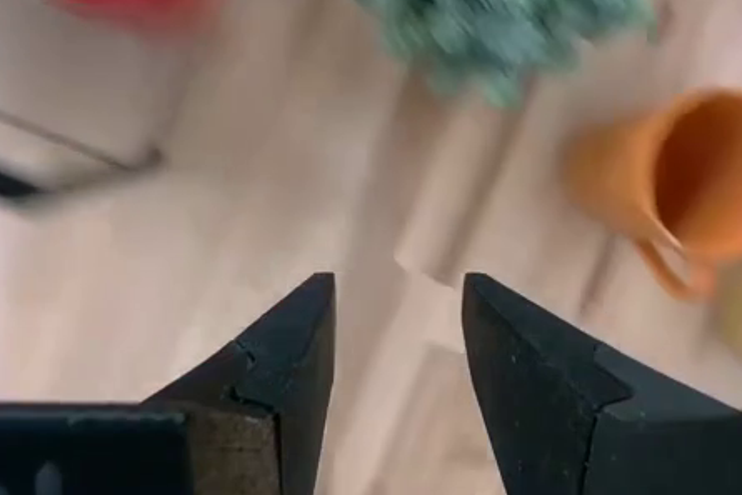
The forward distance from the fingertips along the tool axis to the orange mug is 9.5 inches.
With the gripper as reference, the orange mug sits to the right.
